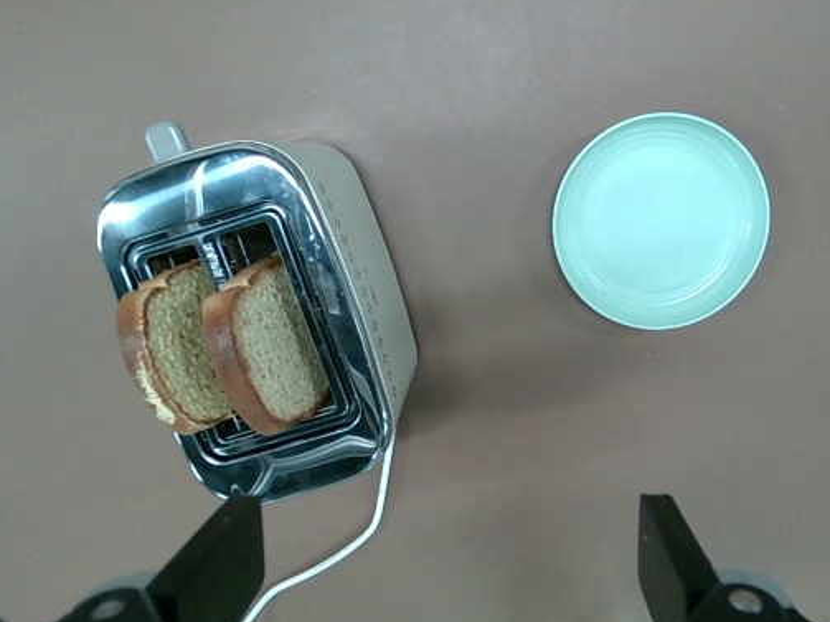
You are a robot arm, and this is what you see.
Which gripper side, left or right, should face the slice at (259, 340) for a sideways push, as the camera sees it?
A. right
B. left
B.
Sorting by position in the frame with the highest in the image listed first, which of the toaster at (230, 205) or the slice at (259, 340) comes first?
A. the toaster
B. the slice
A.
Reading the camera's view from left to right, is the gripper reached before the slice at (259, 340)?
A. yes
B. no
B.
